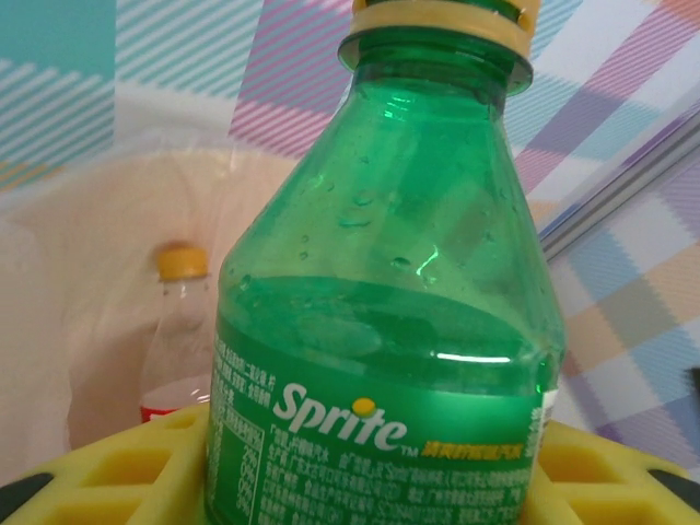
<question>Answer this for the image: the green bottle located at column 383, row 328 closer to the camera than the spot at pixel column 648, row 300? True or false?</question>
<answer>true</answer>
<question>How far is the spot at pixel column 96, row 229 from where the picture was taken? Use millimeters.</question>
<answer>213mm</answer>
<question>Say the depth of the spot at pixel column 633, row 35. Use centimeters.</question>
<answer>41.5cm</answer>
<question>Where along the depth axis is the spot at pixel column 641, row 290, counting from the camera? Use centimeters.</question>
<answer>65.6cm</answer>
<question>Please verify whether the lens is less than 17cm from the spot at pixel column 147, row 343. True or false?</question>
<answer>false</answer>
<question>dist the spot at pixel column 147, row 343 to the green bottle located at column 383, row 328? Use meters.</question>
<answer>0.265m</answer>
